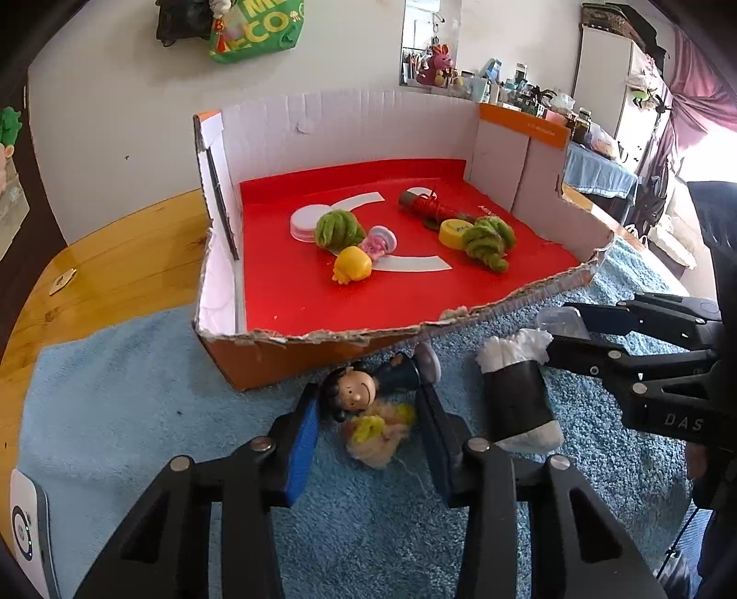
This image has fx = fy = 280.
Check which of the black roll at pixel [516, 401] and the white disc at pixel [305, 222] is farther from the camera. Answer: the white disc
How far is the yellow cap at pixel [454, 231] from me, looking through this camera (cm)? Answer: 20.1 centimeters
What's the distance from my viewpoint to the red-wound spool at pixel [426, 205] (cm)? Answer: 22.7 centimeters
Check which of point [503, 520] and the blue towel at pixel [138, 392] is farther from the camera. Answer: the blue towel at pixel [138, 392]
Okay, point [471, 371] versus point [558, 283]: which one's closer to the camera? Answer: point [558, 283]
